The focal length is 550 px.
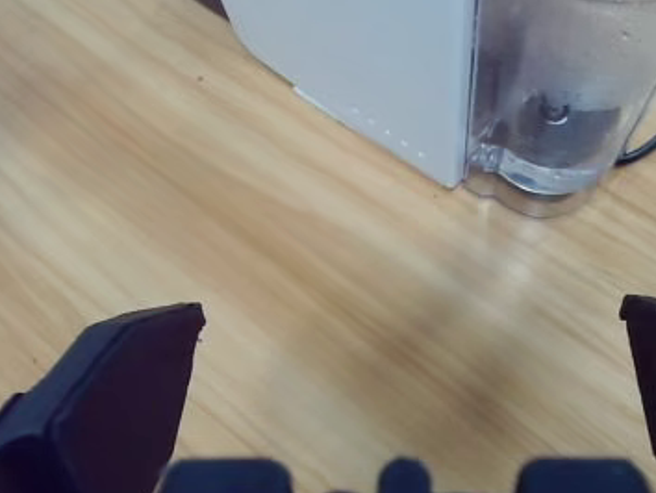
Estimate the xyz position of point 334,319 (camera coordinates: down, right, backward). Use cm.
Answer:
(4.0, 0.3, -30.1)

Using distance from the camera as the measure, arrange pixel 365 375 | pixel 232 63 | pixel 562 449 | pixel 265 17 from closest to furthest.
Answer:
pixel 562 449, pixel 365 375, pixel 265 17, pixel 232 63

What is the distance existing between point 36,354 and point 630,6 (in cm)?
32.7

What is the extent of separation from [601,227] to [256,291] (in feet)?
0.64

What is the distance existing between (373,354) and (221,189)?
139mm

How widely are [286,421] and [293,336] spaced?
0.152 ft

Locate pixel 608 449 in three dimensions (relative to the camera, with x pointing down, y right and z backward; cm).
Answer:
(9.8, 13.6, -24.3)

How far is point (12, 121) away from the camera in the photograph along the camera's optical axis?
40.4 cm

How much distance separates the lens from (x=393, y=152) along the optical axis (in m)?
0.33

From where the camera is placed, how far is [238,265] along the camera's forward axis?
1.070 feet

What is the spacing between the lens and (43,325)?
1.089ft

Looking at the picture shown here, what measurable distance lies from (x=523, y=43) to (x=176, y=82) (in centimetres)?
24.9

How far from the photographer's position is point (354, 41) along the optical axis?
0.28 metres

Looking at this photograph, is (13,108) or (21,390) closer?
(21,390)

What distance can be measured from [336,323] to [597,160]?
15.6 centimetres

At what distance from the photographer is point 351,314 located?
30.0cm

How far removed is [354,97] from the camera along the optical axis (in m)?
0.32

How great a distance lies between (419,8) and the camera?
0.23 metres

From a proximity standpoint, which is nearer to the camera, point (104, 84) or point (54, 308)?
point (54, 308)

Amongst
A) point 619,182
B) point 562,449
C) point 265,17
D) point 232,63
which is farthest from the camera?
point 232,63

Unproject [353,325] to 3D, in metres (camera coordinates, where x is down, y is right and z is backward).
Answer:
(0.042, 0.013, -0.297)

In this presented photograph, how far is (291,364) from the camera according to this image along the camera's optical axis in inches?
11.56

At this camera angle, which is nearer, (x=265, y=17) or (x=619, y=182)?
(x=619, y=182)
